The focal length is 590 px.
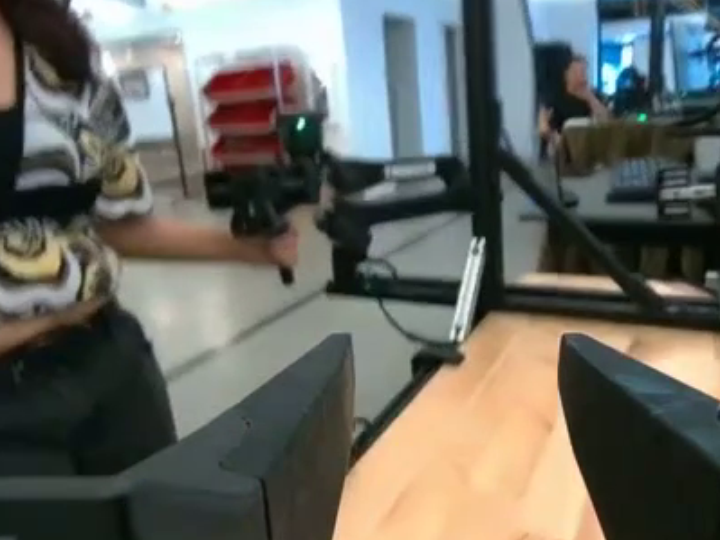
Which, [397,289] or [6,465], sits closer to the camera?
[6,465]

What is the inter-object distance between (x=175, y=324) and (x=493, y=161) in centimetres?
300.0

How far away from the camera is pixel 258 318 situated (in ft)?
11.235

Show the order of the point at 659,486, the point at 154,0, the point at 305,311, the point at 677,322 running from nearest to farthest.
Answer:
the point at 659,486
the point at 677,322
the point at 305,311
the point at 154,0

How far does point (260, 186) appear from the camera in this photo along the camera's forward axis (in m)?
0.763

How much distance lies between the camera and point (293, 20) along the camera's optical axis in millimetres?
4940

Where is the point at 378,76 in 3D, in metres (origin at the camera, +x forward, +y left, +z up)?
(5.149, -0.171, 1.709)

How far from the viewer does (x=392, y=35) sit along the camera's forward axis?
16.674 feet

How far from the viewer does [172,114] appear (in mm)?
5000

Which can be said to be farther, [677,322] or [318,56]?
[318,56]

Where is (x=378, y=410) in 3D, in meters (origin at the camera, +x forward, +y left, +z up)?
(0.592, -0.020, -0.140)

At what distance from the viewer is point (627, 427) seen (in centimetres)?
7.8

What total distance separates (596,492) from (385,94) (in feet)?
17.587

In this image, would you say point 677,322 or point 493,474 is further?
point 677,322

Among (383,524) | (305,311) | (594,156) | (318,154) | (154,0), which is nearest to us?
(383,524)

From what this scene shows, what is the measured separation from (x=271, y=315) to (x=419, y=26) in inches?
122.14

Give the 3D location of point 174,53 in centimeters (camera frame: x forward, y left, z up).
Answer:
(488.9, 150.9, 177.9)

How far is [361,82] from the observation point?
512.3 cm

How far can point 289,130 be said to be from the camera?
806mm

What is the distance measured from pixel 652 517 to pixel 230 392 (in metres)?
2.681

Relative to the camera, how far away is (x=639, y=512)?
7.6 cm

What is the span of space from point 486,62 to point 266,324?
2.776 m

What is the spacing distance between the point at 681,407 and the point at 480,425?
0.485 metres
